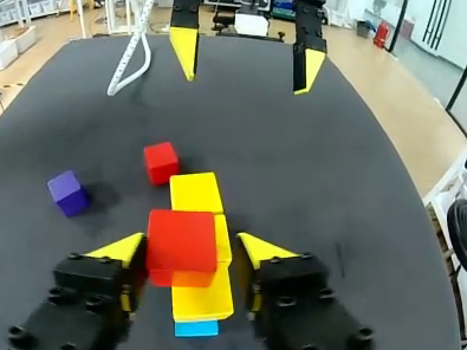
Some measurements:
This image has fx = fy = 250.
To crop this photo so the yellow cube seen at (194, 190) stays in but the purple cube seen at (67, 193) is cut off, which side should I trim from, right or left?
left

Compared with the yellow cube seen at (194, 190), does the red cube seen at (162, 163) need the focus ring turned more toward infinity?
yes

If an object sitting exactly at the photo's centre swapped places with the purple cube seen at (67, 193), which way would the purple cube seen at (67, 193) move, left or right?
right

